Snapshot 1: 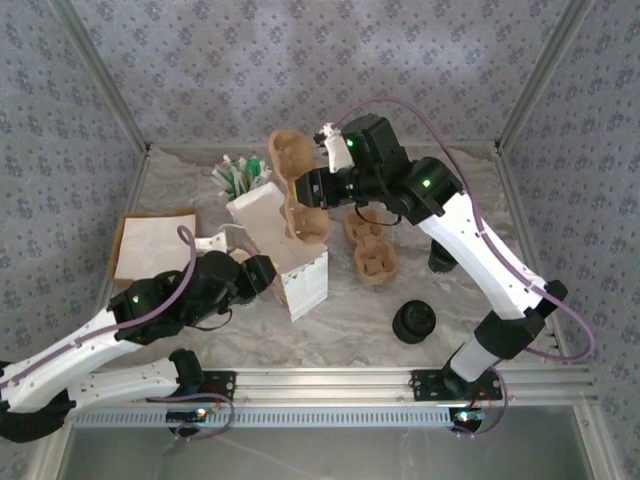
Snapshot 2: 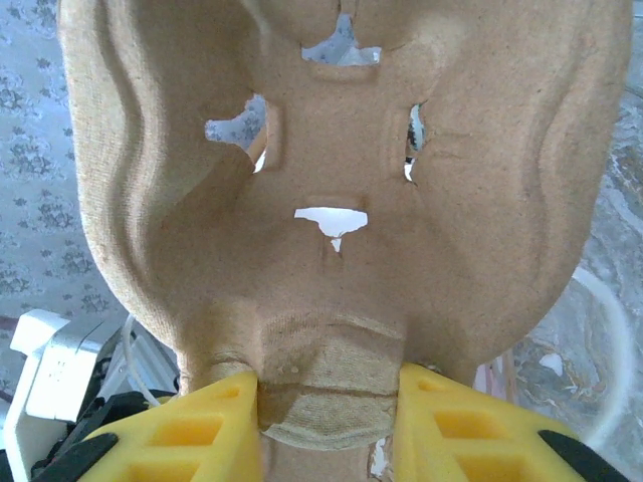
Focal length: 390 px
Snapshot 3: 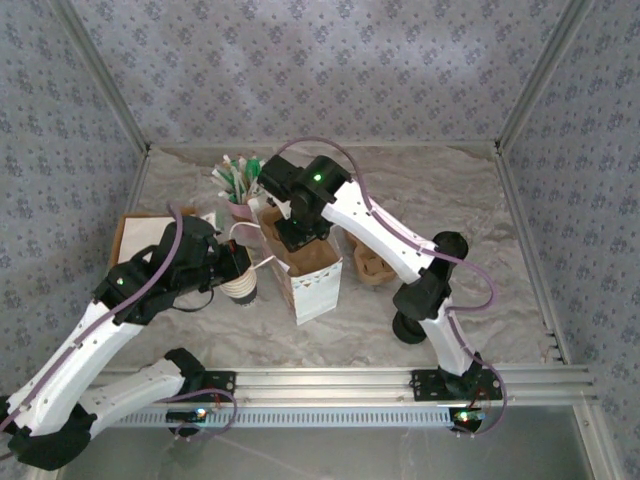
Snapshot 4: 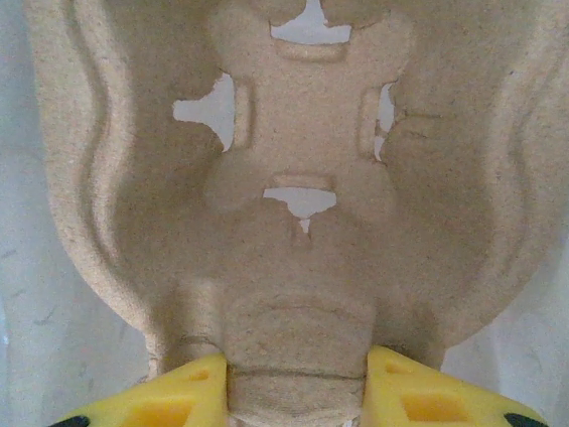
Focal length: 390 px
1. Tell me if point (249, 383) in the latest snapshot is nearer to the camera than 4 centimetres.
No
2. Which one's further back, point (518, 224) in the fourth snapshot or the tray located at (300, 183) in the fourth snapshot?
The tray located at (300, 183) in the fourth snapshot
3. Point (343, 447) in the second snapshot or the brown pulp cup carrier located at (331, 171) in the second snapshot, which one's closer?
Point (343, 447) in the second snapshot
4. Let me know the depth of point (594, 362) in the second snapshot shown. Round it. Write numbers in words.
Thirty-seven centimetres
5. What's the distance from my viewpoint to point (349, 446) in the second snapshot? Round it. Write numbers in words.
Nine centimetres
